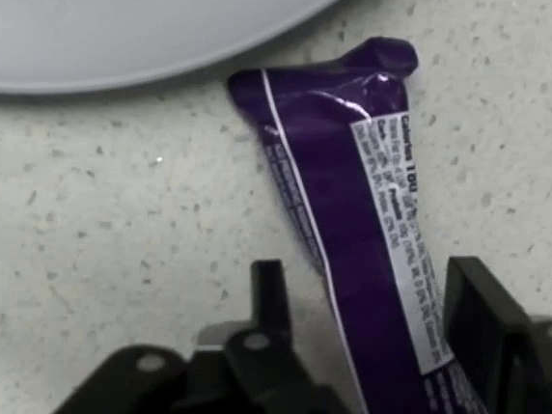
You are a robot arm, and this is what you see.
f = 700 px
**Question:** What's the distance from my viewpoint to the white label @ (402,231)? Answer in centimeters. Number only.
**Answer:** 19.5

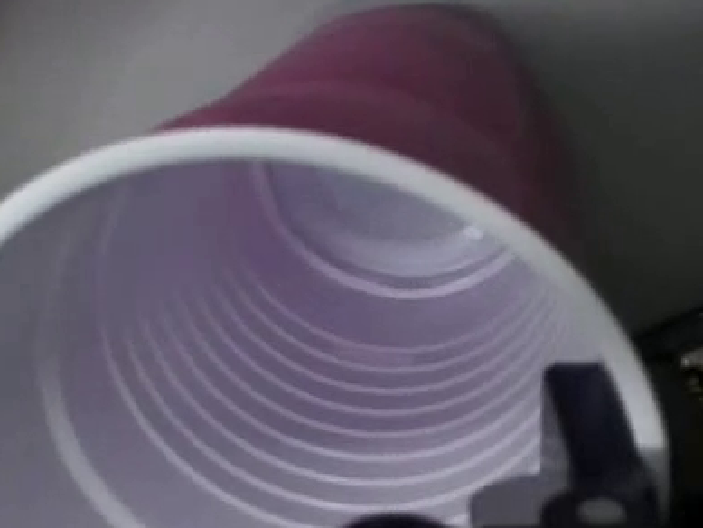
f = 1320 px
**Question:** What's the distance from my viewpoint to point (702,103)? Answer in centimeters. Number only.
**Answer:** 25.8

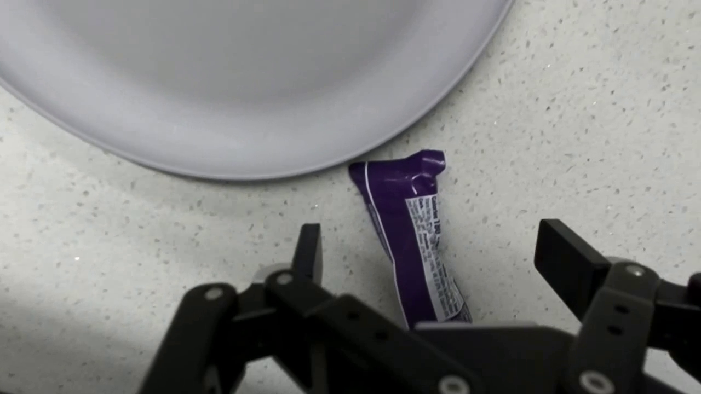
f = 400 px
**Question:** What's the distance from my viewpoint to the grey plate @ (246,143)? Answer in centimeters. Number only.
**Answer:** 19.7

